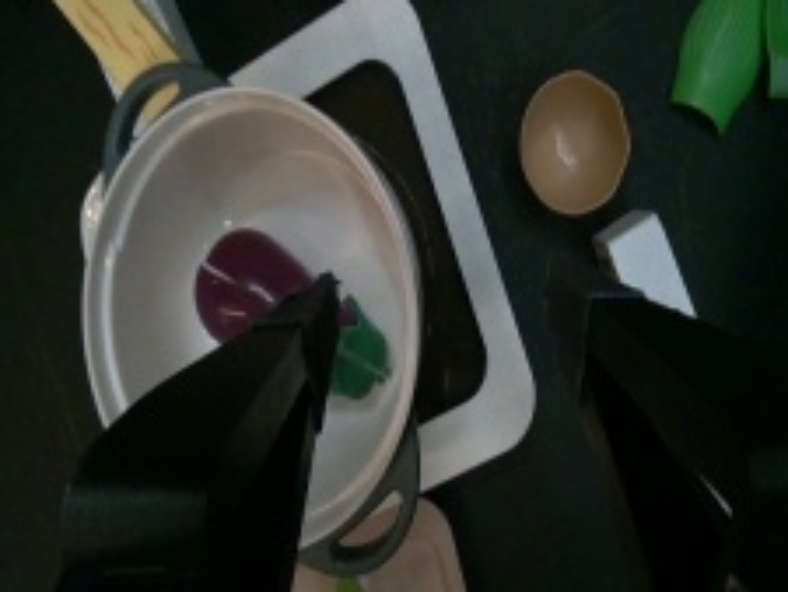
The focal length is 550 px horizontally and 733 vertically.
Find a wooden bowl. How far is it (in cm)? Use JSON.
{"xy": [579, 131], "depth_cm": 21.6}
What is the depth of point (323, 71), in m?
0.236
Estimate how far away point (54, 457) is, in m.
0.273
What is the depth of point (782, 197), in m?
0.222
